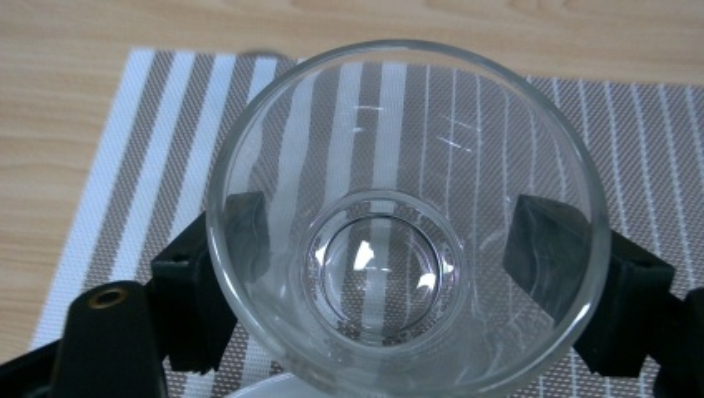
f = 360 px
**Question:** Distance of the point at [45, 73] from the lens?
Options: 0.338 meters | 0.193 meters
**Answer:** 0.193 meters

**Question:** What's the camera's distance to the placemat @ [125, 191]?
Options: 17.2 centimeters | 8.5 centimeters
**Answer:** 17.2 centimeters

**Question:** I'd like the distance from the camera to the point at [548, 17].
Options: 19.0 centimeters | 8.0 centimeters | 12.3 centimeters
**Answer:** 19.0 centimeters

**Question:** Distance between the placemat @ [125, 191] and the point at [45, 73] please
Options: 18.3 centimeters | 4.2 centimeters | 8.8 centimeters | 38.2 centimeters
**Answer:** 8.8 centimeters

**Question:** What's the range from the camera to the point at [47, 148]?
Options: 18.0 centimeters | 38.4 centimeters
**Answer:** 18.0 centimeters

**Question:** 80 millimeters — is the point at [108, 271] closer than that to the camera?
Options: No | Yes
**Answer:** No

